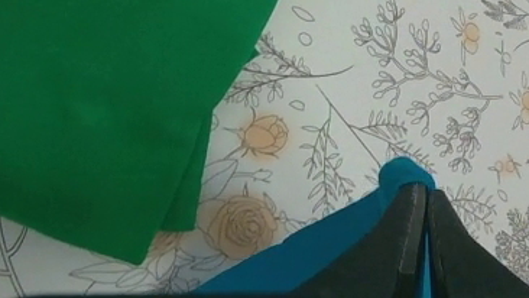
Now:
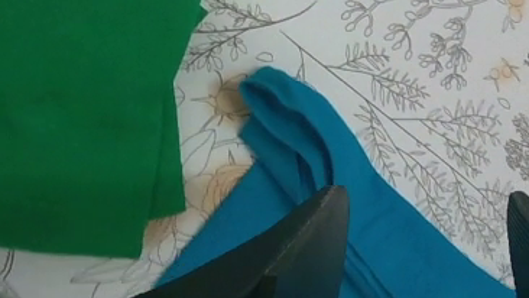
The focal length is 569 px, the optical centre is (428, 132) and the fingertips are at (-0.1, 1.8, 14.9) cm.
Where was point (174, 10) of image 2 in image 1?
[232, 45]
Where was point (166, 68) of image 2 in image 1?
[213, 93]
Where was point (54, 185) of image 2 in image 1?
[88, 177]
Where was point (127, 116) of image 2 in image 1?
[169, 128]
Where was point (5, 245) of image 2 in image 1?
[26, 223]
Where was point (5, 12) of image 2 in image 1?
[93, 14]
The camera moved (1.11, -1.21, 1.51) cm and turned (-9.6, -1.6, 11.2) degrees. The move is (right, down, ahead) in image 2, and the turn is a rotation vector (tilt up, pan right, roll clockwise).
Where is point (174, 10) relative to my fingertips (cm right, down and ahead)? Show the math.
Same point in image 1: (232, 45)
Lens distortion: small
Corrected for the turn = (232, 45) rotated by (9.6, 1.6, -11.2) degrees = (220, -14)
Shift in x = 220 - 174 = 46 px
Pixels from centre = 220 - 428 = -208 px
Depth = (focal length · move right - pixels from centre · move ahead) / shift = (569 · 1.11 - (-208) · 1.51) / 46 = (631.59 - (-314.08)) / 46 = 945.67 / 46 = 20.6 cm
Right of the camera = (x - centre x) · depth / focal length = (174 - 428) · 20.6 / 569 = -9.2 cm
Down from the camera = (y - centre y) · depth / focal length = (10 - 132) · 20.6 / 569 = -4.4 cm
From the fingertips = (right, down, depth) - fingertips = (-9.2, -4.4, 20.6) - (-0.1, 1.8, 14.9) = (-9.1, -6.2, 5.7) cm
Would closing now pinch that exact spot? no
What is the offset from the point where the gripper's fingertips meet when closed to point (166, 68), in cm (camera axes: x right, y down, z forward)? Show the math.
Same point in image 1: (213, 93)
Lens distortion: small
Corrected for the turn = (213, 93) rotated by (9.6, 1.6, -11.2) degrees = (214, 39)
Shift in x = 214 - 166 = 48 px
Pixels from centre = 214 - 428 = -214 px
Depth = (focal length · move right - pixels from centre · move ahead) / shift = (569 · 1.11 - (-214) · 1.51) / 48 = (631.59 - (-323.14)) / 48 = 954.73 / 48 = 19.9 cm
Right of the camera = (x - centre x) · depth / focal length = (166 - 428) · 19.9 / 569 = -9.2 cm
Down from the camera = (y - centre y) · depth / focal length = (68 - 132) · 19.9 / 569 = -2.2 cm
From the fingertips = (right, down, depth) - fingertips = (-9.2, -2.2, 19.9) - (-0.1, 1.8, 14.9) = (-9.1, -4.0, 5.0) cm
Would closing now pinch that exact spot? no
